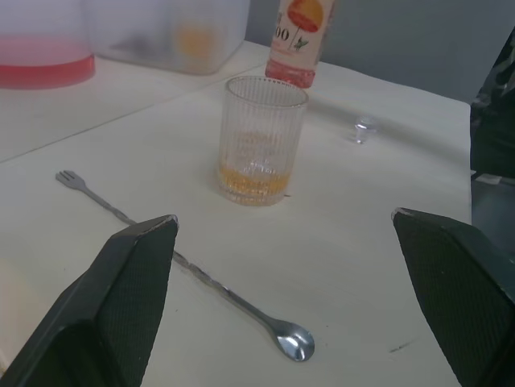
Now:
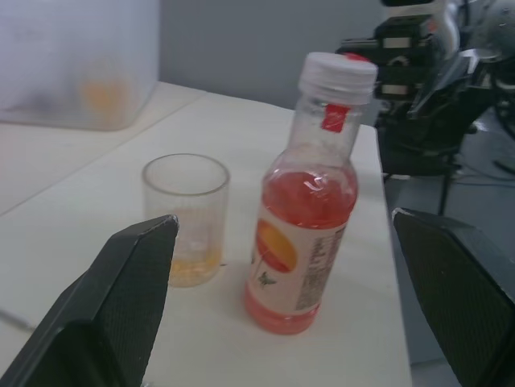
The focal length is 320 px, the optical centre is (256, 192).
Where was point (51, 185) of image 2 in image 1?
[139, 110]
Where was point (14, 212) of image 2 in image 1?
[108, 126]
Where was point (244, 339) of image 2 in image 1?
[299, 260]
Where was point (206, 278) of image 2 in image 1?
[269, 204]
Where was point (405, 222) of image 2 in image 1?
on the gripper
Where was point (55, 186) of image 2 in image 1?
[143, 112]
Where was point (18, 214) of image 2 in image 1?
[111, 128]
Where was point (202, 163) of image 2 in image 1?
[281, 89]
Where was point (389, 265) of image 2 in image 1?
hidden
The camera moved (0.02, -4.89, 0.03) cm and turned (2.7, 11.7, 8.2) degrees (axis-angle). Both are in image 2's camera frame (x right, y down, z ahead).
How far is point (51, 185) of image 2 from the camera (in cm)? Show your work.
In image 1: (139, 110)
Lens distortion: small
Without the rotation = (139, 110) rotated by (-2.7, -11.7, -8.2) degrees = (49, 142)
Disparity in y = 142 - 185 = -43 px
Pixels from centre = 142 - 192 = -50 px
Depth = (focal length · move down - pixels from centre · move ahead) / disparity = (320 · (-4.89) - (-50) · 0.03) / (-43) = (-1564.8 - (-1.5)) / (-43) = -1563.3 / (-43) = 36.4 cm
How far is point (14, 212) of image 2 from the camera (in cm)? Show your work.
In image 1: (108, 126)
Lens distortion: small
Without the rotation = (108, 126) rotated by (-2.7, -11.7, -8.2) degrees = (13, 163)
Disparity in y = 163 - 212 = -49 px
Pixels from centre = 163 - 192 = -29 px
Depth = (focal length · move down - pixels from centre · move ahead) / disparity = (320 · (-4.89) - (-29) · 0.03) / (-49) = (-1564.8 - (-0.87)) / (-49) = -1563.93 / (-49) = 31.9 cm
